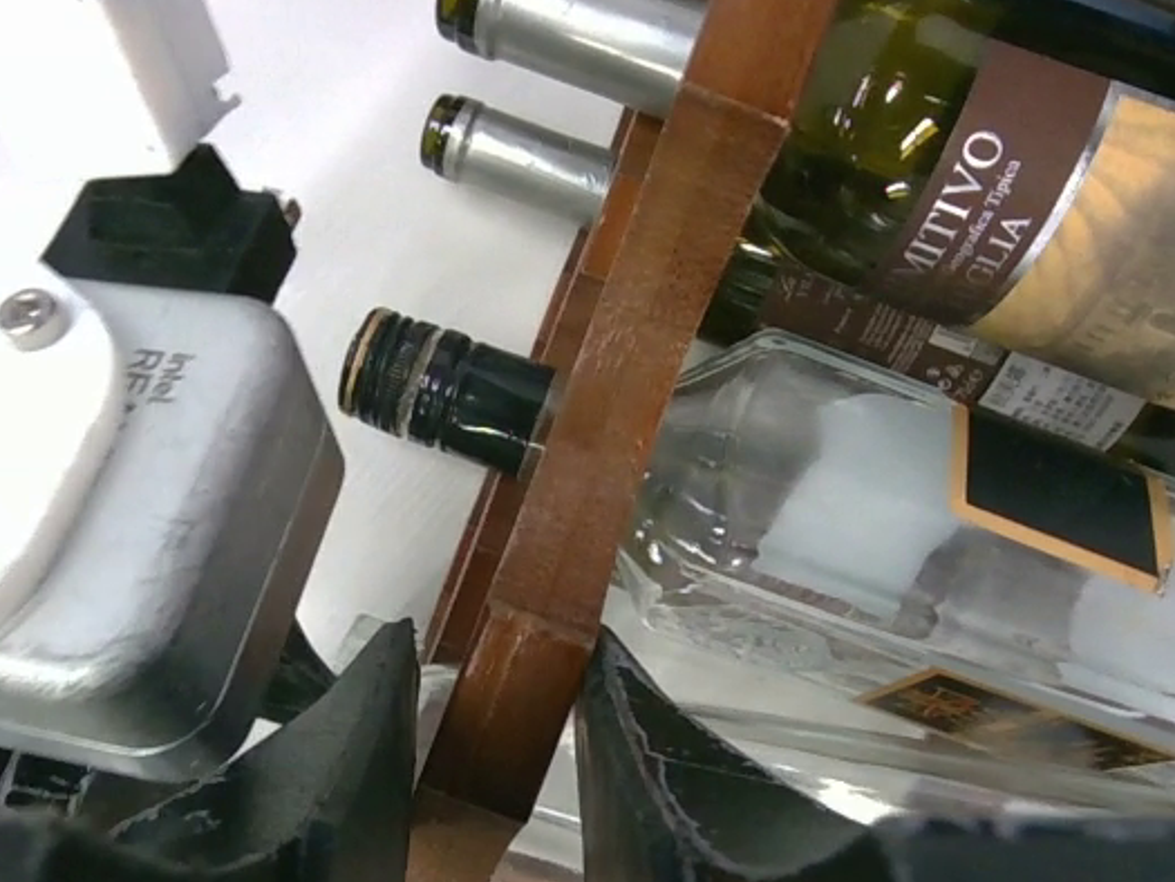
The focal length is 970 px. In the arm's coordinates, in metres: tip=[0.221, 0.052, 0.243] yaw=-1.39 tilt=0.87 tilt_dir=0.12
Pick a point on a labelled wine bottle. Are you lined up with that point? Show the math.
Labelled wine bottle: pixel (1068, 182)
Spot straight below the gripper: (497, 642)
Offset right in the picture: about 0.122 m
Offset up in the picture: about 0.090 m
Picture right, in the arm's axes = (cos(yaw), sin(yaw)) = (cos(-1.39), sin(-1.39)) = (0.180, -0.984)
Picture up, in the arm's axes = (-sin(yaw), cos(yaw)) = (0.984, 0.180)
Move = offset right * picture right + offset up * picture up = 0.122 * (0.180, -0.984) + 0.090 * (0.984, 0.180) = (0.111, -0.104) m
New position = tip + move = (0.221, 0.052) + (0.111, -0.104) = (0.332, -0.052) m
Length of the move = sqrt(0.111^2 + (-0.104)^2) = 0.152 m
Lined up (within 0.02 m)? 0.152 >= 0.02, so no
